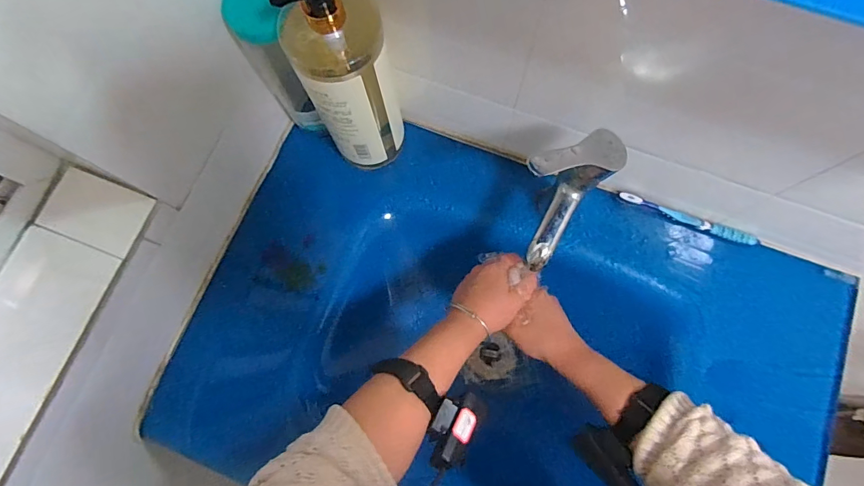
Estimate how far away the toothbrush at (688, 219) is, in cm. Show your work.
Edge pixels: (617, 196), (758, 245)
Real span across the line of sight ≈ 19.8 cm
Apparent span = √((758 - 617)² + (245 - 196)²) = 149 px
Focal length ≈ 420 px
Depth = focal length · real span / apparent span = 420 · 19.8 / 149 = 55.8 cm
